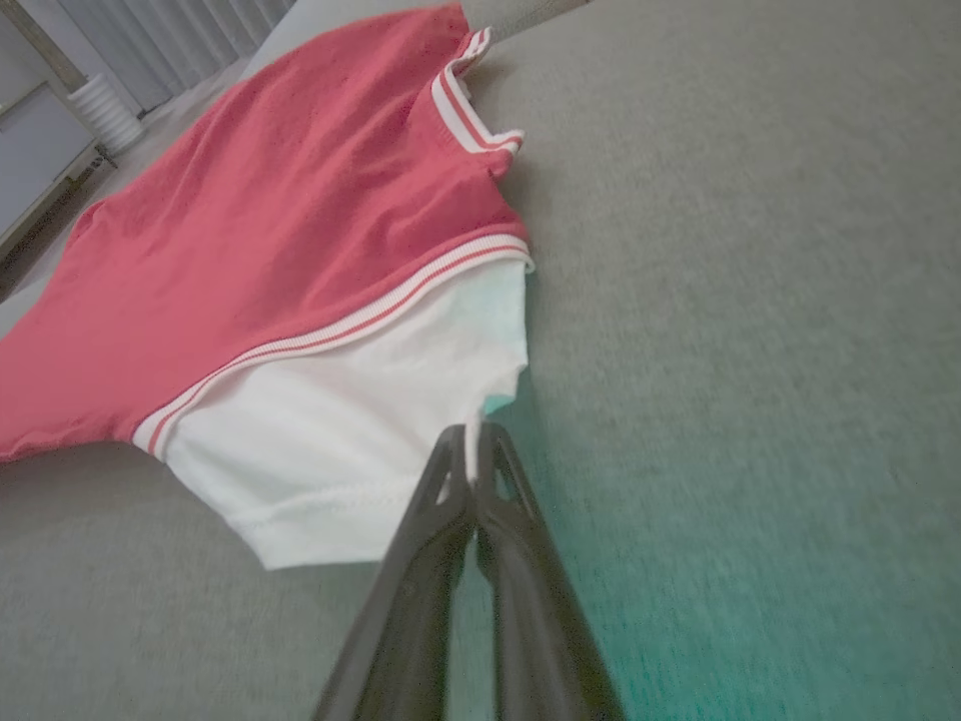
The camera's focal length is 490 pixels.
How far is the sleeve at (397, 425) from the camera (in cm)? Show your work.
True size ≈ 10.6 cm
Edge pixels: (212, 508), (524, 369)
Size in the image = √((524 − 212)² + (508 − 369)²) = 342 px
Depth = focal length × true size / size in the image = 490 × 10.6 / 342 = 15.2 cm
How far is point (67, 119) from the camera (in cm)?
248.4
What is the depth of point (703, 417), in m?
0.129
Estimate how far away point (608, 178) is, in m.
0.188
